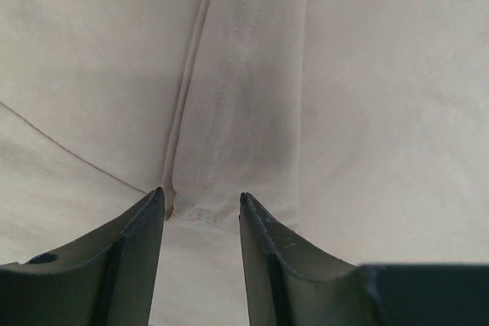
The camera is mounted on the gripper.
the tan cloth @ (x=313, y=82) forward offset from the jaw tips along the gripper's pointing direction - 0.062 metres
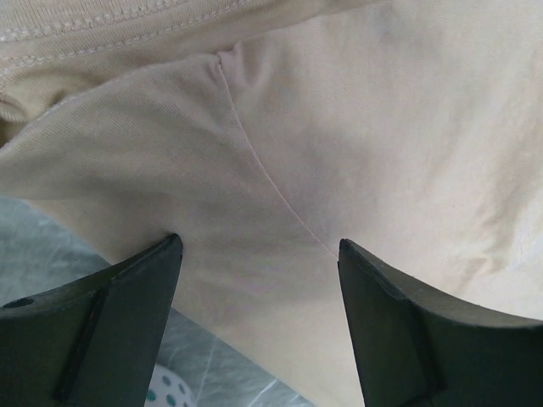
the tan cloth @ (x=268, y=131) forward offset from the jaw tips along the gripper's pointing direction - 0.033 metres
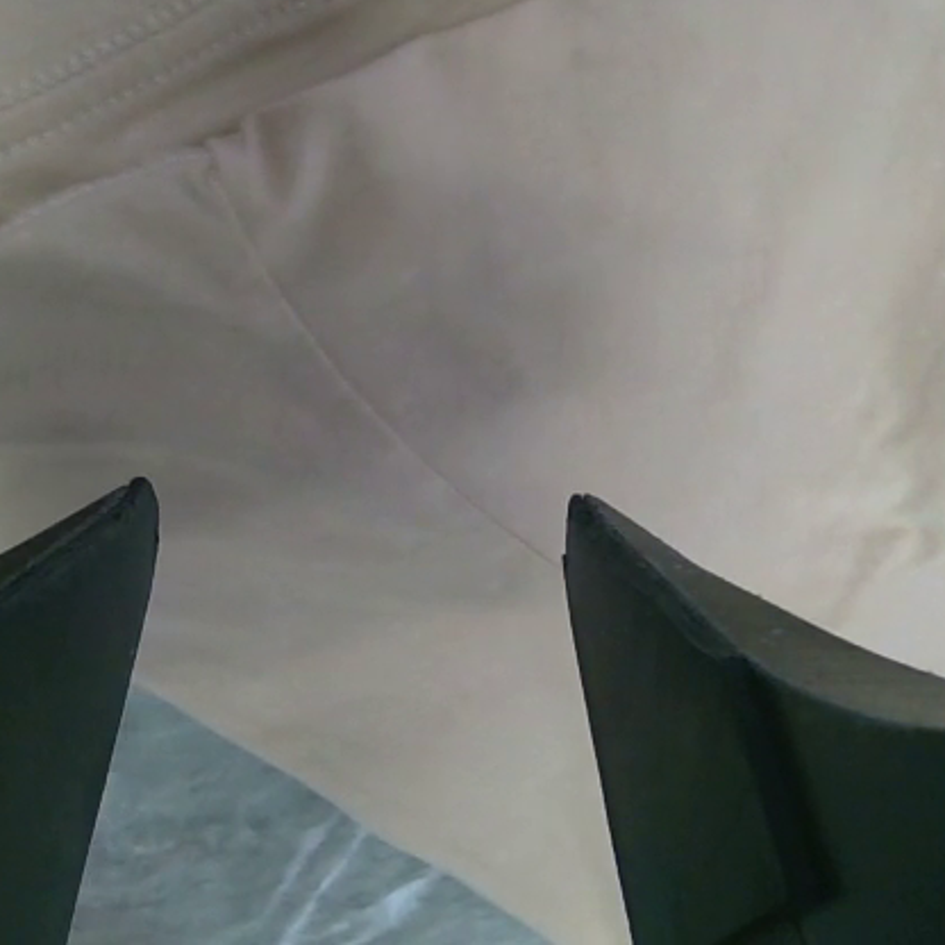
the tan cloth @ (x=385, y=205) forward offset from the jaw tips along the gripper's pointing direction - 0.052 metres
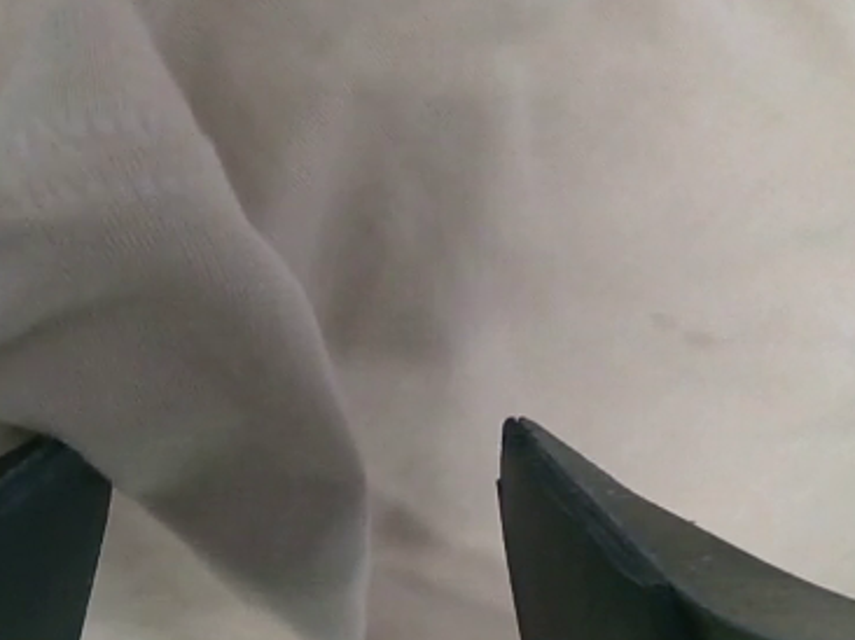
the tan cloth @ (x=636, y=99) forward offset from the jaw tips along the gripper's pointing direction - 0.073 metres
